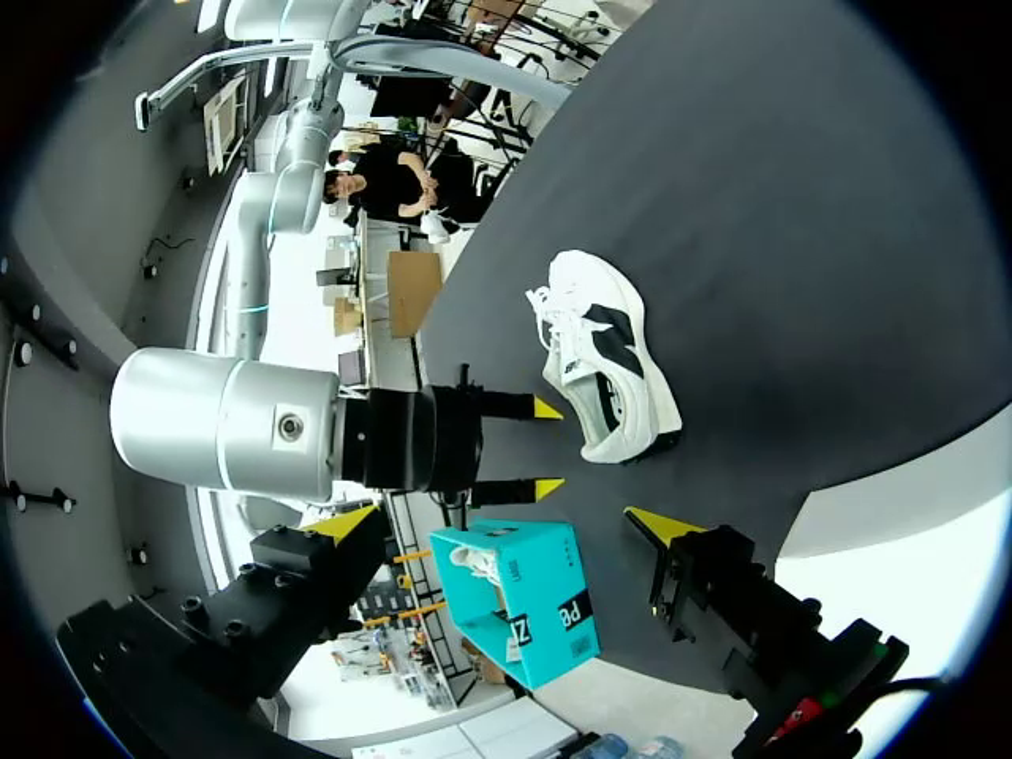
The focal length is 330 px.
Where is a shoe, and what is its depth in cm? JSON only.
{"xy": [598, 364], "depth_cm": 34.1}
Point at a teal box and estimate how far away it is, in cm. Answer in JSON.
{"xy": [543, 636], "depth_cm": 43.5}
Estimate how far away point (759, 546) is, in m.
0.250
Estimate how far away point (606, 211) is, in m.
0.409
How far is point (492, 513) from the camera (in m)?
0.803
